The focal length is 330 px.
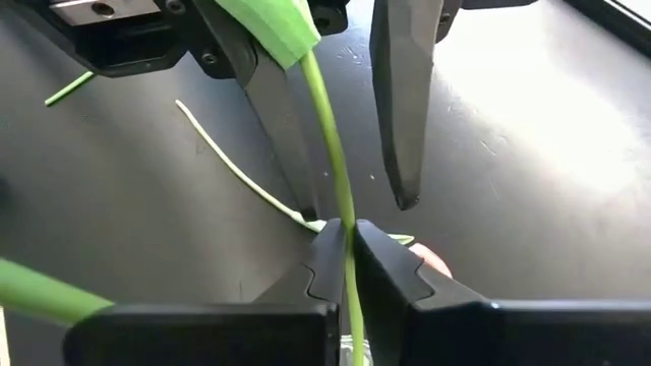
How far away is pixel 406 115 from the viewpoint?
0.269 ft

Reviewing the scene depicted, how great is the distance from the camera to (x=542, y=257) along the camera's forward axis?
0.281 metres

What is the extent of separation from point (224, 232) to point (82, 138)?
0.606ft

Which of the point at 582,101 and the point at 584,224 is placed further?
the point at 582,101

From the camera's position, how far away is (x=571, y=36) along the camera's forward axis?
0.413m

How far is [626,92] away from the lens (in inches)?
14.60

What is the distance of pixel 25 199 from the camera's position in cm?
30.0

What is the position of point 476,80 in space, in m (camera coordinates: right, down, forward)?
(0.174, -0.113, 0.375)

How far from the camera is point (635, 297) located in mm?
267

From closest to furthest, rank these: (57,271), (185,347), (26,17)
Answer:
(185,347) → (26,17) → (57,271)

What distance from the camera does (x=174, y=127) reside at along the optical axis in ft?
1.110

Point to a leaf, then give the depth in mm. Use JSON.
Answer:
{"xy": [273, 21], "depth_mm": 86}

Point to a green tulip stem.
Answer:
(328,122)

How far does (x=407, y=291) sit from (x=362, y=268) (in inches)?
1.11

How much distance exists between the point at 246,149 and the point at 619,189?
36.2cm

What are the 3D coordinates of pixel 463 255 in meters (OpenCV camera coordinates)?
(0.119, 0.065, 0.282)

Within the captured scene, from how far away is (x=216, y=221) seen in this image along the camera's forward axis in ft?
0.963

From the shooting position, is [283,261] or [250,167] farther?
[250,167]

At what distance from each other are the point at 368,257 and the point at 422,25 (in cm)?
6.0
